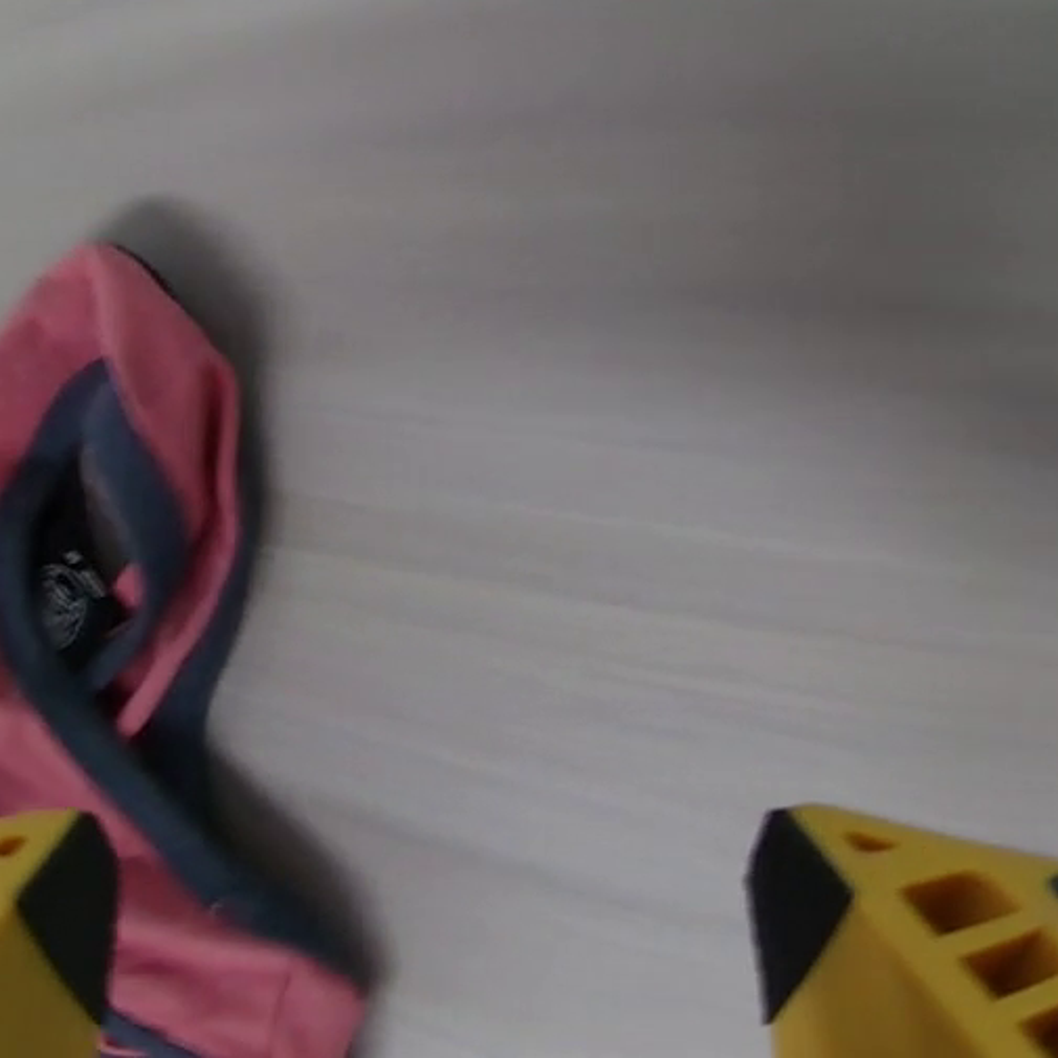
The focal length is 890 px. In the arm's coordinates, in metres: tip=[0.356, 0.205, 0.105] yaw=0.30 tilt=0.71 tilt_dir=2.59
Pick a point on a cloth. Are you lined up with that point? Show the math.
Cloth: at (112, 392)
Spot straight below the gripper: (682, 690)
Offset right in the picture ≈ -0.131 m
Offset up in the picture ≈ 0.065 m
Picture right, in the arm's axes = (cos(yaw), sin(yaw)) = (cos(0.30), sin(0.30)) = (0.955, 0.296)
Picture up, in the arm's axes = (-sin(yaw), cos(yaw)) = (-0.296, 0.955)
Move = offset right * picture right + offset up * picture up = -0.131 * (0.955, 0.296) + 0.065 * (-0.296, 0.955) = (-0.144, 0.023) m
Target = tip + move = (0.356, 0.205) + (-0.144, 0.023) = (0.212, 0.228) m
Distance to move = sqrt((-0.144)^2 + 0.023^2) = 0.146 m
Lined up (within 0.02 m)? 0.146 >= 0.02, so no
